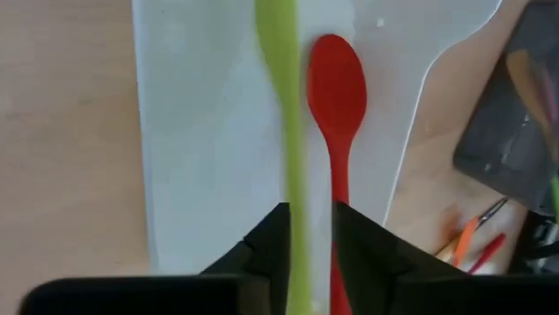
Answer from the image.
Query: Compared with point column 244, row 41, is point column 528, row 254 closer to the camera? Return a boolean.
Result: false
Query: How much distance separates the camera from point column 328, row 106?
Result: approx. 151 millimeters
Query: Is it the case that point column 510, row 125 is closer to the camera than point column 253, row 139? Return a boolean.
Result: false
